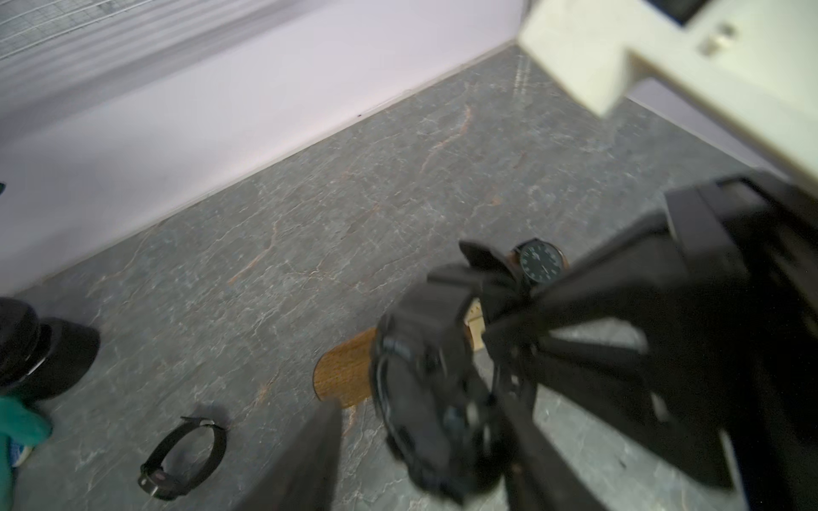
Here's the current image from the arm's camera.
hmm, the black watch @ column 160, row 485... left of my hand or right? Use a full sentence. Aligning the TCP with the black watch @ column 160, row 485 requires a shift to the left.
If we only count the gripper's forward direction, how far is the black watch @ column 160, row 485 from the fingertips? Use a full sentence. The fingertips would draw level with the black watch @ column 160, row 485 after a forward move of 3.5 inches.
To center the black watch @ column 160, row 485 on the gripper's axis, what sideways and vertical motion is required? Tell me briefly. Shift 9.5 inches left and 8.7 inches down.
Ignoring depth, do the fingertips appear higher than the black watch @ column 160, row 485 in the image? Yes.
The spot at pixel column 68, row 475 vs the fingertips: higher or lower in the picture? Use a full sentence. The spot at pixel column 68, row 475 is lower in the picture.
